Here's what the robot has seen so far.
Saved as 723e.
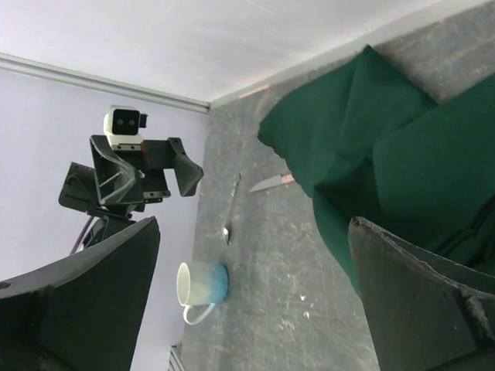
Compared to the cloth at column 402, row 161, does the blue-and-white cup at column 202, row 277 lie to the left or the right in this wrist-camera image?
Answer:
left
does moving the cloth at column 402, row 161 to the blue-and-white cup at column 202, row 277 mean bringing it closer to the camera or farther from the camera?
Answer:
farther
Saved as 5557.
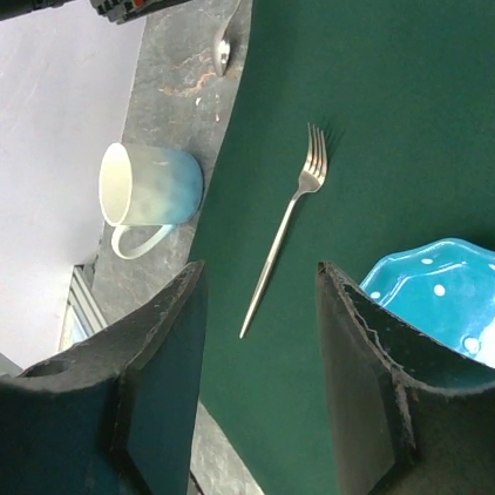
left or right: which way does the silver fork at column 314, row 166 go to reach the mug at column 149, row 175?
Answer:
left
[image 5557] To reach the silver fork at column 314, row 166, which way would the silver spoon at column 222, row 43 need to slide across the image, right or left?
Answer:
right
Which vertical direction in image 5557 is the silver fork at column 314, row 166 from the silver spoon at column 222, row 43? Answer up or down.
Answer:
down
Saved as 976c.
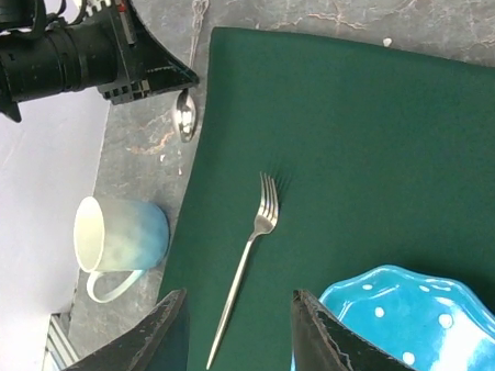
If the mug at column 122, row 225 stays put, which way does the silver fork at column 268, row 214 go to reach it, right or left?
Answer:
left
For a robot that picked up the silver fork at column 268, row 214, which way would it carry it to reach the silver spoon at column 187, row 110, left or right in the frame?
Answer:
left
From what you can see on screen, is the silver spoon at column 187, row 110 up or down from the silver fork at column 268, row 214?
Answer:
up
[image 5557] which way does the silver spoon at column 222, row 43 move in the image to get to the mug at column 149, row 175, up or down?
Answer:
down
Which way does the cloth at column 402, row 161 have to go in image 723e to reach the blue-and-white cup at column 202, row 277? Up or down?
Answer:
down
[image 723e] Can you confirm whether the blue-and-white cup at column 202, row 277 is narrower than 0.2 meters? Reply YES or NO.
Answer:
YES
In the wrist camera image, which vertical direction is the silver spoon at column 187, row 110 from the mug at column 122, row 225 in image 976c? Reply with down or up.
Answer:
up
